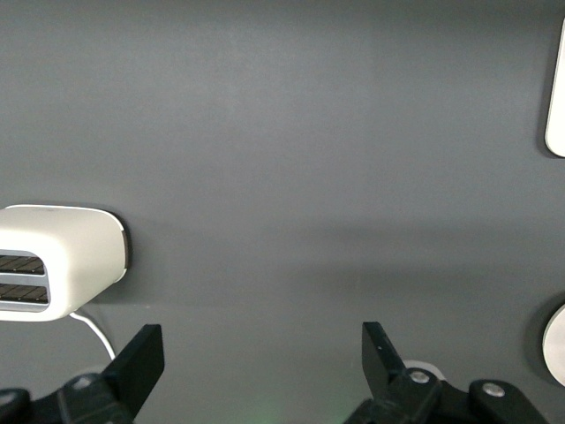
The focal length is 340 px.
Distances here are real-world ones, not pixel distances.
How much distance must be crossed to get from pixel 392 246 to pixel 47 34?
2.132ft

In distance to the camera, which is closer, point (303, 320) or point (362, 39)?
point (362, 39)

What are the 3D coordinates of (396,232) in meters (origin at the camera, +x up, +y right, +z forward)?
(-0.028, 0.185, 0.567)

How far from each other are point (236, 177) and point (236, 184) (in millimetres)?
12

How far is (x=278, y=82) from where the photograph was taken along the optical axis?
0.527 m

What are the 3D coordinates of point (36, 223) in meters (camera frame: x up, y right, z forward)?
(-0.012, -0.365, 0.498)

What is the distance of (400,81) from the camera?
0.516m

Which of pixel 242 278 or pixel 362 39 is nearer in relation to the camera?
pixel 362 39

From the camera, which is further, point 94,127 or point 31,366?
point 31,366

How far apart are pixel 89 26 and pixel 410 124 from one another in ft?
1.716

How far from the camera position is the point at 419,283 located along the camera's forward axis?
1.911 feet

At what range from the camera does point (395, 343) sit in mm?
609

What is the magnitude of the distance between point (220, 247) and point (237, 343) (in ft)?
0.609

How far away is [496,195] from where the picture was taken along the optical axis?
0.543 m

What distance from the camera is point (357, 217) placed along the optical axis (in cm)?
56.5

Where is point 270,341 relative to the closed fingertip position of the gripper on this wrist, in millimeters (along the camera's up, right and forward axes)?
(-168, -17, 461)

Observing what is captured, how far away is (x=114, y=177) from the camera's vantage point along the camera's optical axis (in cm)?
57.8

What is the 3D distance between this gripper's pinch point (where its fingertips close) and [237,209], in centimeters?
42.4

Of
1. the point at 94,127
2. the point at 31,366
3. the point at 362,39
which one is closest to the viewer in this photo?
the point at 362,39

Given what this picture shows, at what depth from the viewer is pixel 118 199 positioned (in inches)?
23.08

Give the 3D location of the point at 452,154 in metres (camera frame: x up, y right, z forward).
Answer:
(0.097, 0.262, 0.534)

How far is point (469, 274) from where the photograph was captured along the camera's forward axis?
0.574m

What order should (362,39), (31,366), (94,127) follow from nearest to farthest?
(362,39), (94,127), (31,366)

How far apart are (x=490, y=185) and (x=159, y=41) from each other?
56.6 centimetres

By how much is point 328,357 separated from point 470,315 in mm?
258

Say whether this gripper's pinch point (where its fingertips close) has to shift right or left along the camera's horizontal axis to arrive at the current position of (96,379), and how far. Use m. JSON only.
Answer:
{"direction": "left", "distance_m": 0.050}

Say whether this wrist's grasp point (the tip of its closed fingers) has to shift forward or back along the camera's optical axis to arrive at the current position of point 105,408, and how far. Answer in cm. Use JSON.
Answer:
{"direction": "back", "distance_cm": 7.4}
